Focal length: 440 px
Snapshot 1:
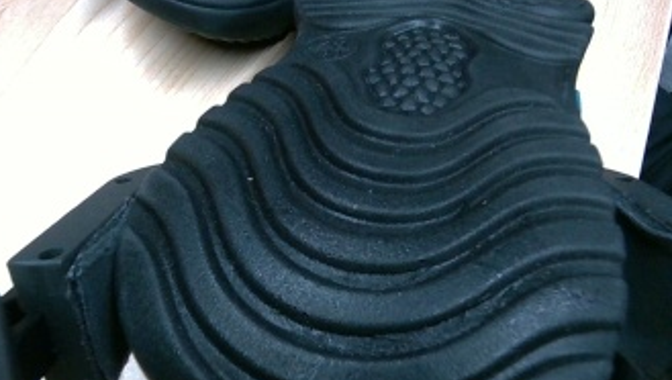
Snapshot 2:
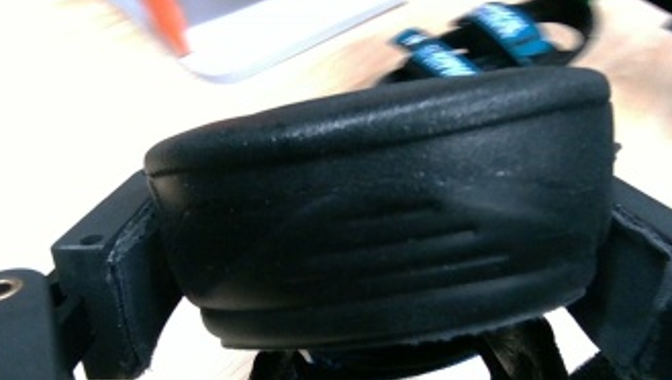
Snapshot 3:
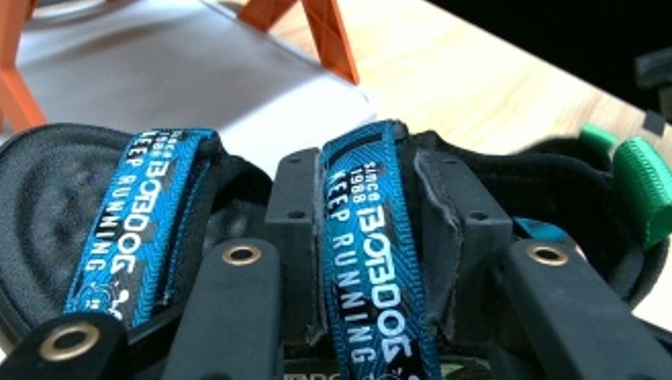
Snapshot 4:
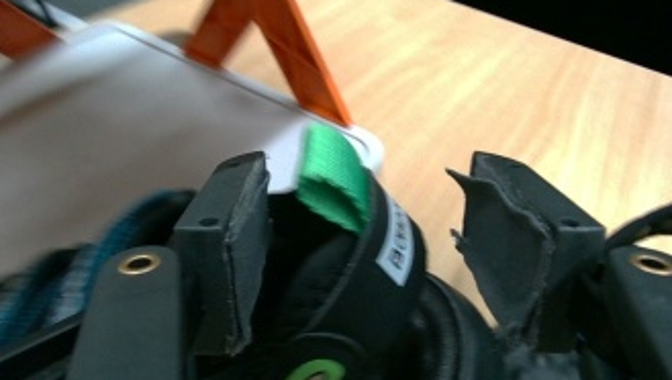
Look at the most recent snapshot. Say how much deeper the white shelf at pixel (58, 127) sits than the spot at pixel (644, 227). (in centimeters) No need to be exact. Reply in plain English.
Depth-wise, the white shelf at pixel (58, 127) exceeds the spot at pixel (644, 227) by 11 cm.
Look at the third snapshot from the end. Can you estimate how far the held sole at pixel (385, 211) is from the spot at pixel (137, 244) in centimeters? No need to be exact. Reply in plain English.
The straight-line distance between the spot at pixel (137, 244) and the held sole at pixel (385, 211) is 4 cm.
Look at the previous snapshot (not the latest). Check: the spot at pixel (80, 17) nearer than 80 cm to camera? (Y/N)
Y
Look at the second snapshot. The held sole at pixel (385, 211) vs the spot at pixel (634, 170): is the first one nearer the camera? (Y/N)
Y
